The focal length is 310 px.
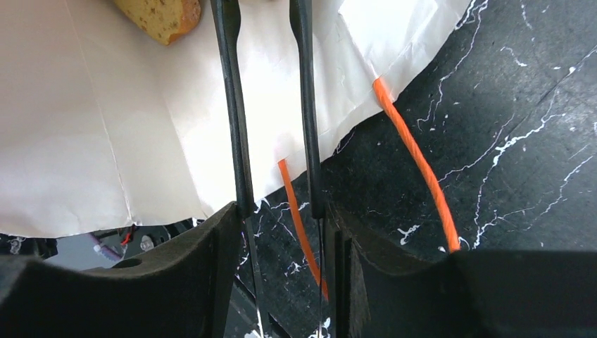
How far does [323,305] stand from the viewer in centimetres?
21.6

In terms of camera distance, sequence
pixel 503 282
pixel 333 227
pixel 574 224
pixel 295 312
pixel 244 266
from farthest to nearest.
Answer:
pixel 244 266, pixel 295 312, pixel 574 224, pixel 333 227, pixel 503 282

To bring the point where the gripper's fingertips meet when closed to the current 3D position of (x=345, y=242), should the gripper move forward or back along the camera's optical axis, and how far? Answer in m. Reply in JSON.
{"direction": "back", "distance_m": 0.057}

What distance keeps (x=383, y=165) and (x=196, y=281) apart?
127 millimetres

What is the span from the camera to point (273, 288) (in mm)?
239

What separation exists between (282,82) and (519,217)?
0.152 meters

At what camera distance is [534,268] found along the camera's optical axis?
33 mm

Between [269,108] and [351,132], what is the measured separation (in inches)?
2.30

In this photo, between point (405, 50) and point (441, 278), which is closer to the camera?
point (441, 278)

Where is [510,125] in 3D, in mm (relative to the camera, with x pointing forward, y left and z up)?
(142, -99, 22)

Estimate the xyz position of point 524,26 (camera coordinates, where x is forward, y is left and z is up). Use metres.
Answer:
(0.133, -0.099, 0.064)

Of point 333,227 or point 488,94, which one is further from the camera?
point 488,94

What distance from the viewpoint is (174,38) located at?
21.8 centimetres

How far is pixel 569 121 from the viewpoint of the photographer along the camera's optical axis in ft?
0.429

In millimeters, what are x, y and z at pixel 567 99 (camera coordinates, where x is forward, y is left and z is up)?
(130, -116, 31)

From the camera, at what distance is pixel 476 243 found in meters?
0.158

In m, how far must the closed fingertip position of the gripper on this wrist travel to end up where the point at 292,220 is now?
0.070

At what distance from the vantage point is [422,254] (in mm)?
174

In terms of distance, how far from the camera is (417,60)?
0.514 ft

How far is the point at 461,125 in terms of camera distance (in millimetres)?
153

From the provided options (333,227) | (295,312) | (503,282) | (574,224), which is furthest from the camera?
(295,312)

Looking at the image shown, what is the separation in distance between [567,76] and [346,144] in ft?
0.348

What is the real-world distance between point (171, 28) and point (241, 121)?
0.385ft

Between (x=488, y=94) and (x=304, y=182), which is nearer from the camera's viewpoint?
(x=488, y=94)

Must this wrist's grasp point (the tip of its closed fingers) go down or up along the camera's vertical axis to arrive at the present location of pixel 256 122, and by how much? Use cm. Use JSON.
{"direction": "up", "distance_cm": 5.1}

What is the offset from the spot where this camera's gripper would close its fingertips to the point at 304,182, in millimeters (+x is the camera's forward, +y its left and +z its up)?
(57, -12, 10)

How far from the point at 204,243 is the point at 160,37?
18.8 centimetres
